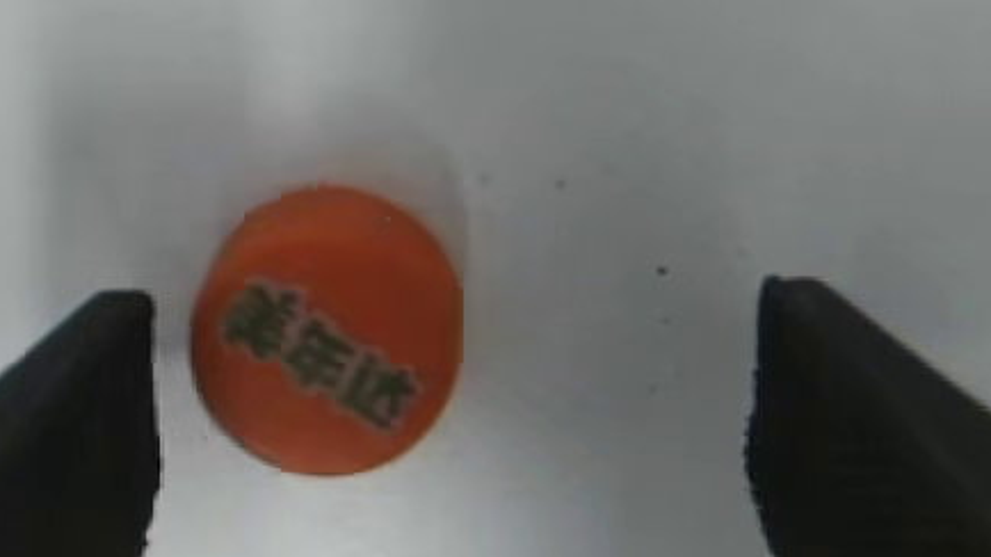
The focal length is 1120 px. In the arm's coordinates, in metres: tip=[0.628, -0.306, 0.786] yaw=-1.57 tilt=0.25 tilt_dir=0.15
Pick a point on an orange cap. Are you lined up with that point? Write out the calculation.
Orange cap: pixel (329, 329)
Where the gripper would land: (457, 374)
Gap right in the image ≈ -0.012 m
Gap up in the image ≈ 0.011 m
Image right, in the arm's axes = (cos(yaw), sin(yaw)) = (cos(-1.57), sin(-1.57)) = (0.001, -1.000)
Image up, in the arm's axes = (-sin(yaw), cos(yaw)) = (1.000, 0.001)
Move = gap right · image right + gap up · image up = -0.012 · (0.001, -1.000) + 0.011 · (1.000, 0.001) = (0.011, 0.012) m
Goal = tip + move = (0.628, -0.306) + (0.011, 0.012) = (0.639, -0.294) m
Distance to move = √(0.011² + 0.012²) = 0.016 m
Lined up (within 0.02 m)? 0.016 < 0.02, so yes
